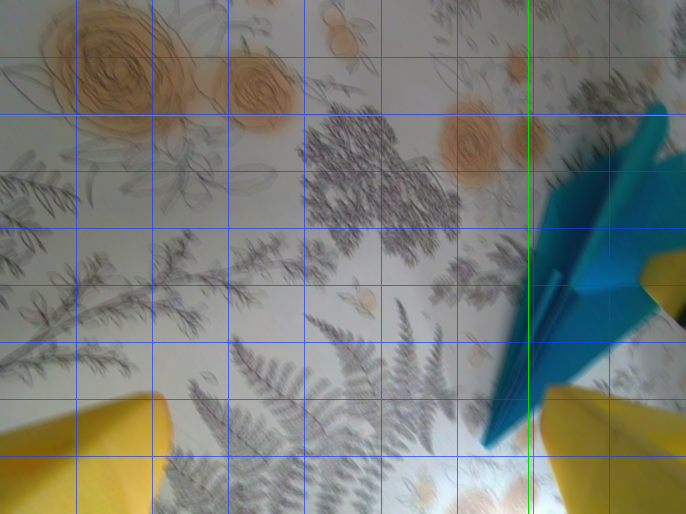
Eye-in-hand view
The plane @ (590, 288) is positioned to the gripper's right.
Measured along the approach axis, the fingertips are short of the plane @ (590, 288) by 13 centimetres.
